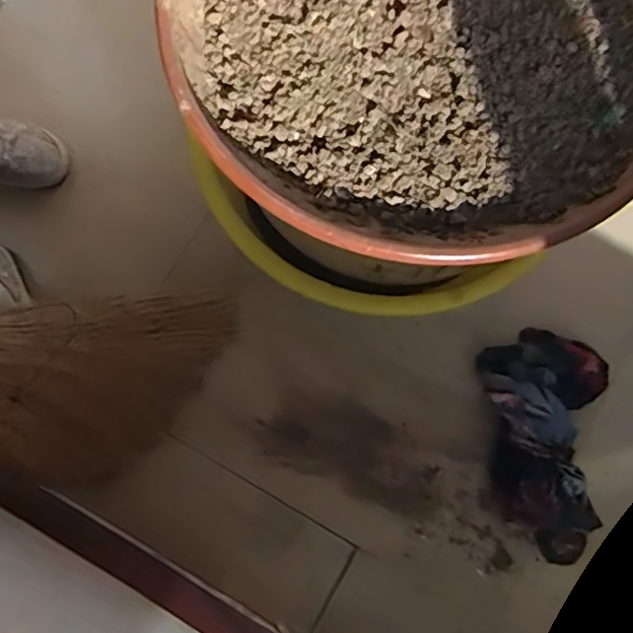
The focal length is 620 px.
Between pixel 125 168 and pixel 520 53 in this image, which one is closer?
pixel 520 53

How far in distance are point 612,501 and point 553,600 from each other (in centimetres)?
17.2

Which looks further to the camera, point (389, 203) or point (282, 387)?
point (282, 387)

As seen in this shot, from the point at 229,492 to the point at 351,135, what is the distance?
0.497m

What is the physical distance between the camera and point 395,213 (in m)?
0.521

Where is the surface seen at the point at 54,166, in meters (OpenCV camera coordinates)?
(-0.357, -0.205, 0.846)

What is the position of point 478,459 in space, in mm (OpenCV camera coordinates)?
(214, 189, 816)

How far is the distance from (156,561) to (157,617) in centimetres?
17.8

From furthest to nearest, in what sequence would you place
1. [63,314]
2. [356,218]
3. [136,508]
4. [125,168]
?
1. [125,168]
2. [136,508]
3. [63,314]
4. [356,218]

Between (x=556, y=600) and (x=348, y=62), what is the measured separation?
0.686 metres

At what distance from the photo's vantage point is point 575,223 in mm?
504

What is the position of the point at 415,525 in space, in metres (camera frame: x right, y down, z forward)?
(0.129, 0.271, 0.806)

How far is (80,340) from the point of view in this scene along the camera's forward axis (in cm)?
62.6

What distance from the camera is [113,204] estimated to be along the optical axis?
3.982 feet

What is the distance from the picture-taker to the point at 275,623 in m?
0.778

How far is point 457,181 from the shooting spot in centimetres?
52.2

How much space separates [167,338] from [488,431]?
433 millimetres

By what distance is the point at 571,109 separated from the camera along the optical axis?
533 millimetres

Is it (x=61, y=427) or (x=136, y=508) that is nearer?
(x=61, y=427)

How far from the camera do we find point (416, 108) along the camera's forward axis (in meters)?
0.537

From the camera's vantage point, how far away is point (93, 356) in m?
0.654

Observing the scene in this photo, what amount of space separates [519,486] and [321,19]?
579 millimetres

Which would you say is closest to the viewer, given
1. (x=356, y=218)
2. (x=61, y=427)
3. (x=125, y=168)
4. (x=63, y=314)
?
(x=356, y=218)
